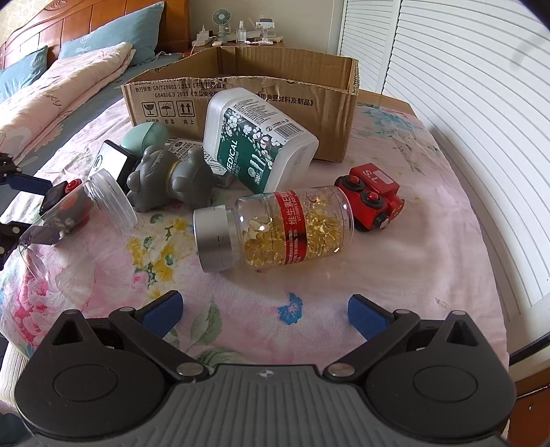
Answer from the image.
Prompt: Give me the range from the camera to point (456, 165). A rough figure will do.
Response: Relative to the camera, point (456, 165) sits at a depth of 39 centimeters.

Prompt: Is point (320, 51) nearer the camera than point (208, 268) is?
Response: no

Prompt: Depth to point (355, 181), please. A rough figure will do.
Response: Seen from the camera, point (355, 181) lies at a depth of 18 centimeters.

